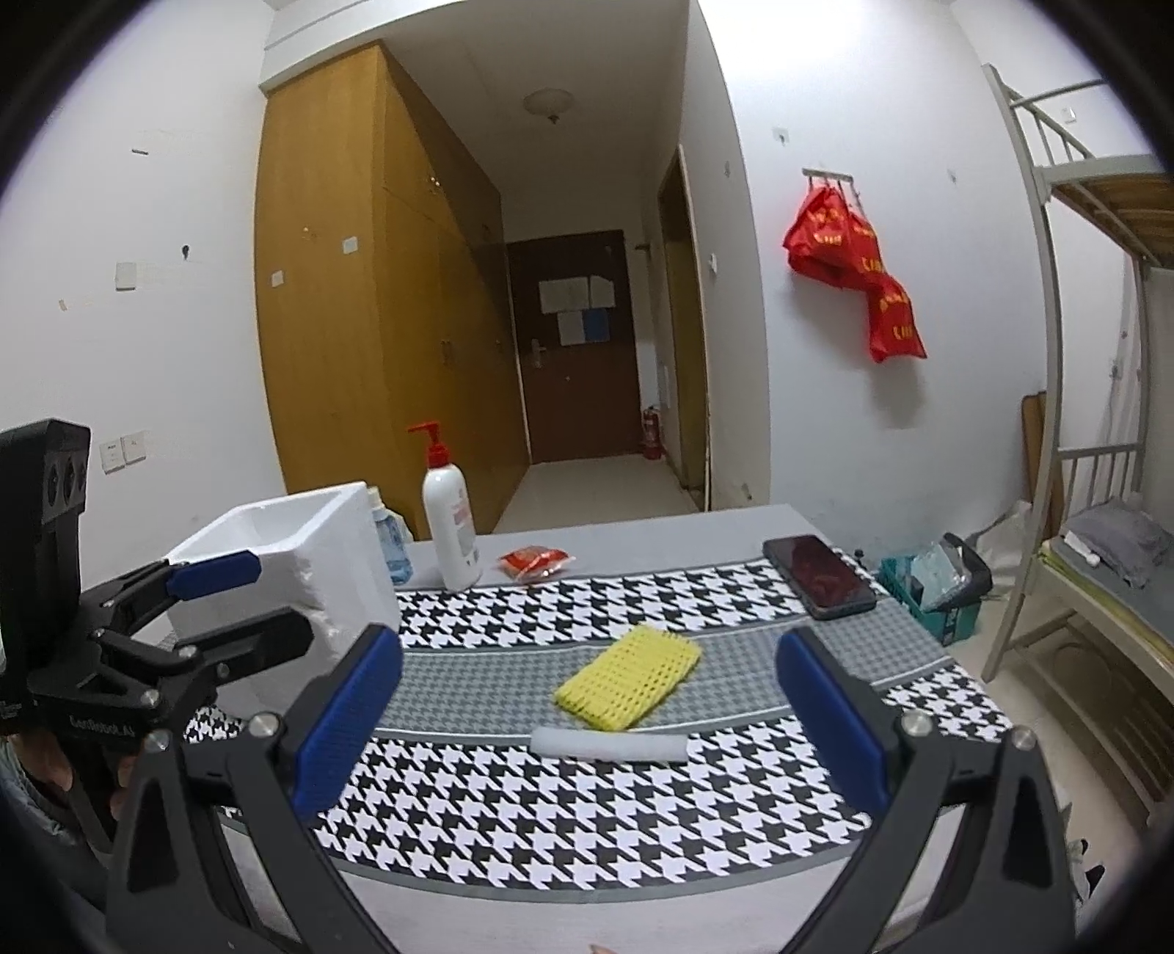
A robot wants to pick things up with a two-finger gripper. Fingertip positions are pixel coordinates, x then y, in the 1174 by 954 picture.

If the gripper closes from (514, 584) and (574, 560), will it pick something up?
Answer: Yes

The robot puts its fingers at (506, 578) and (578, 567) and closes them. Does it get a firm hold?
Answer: Yes

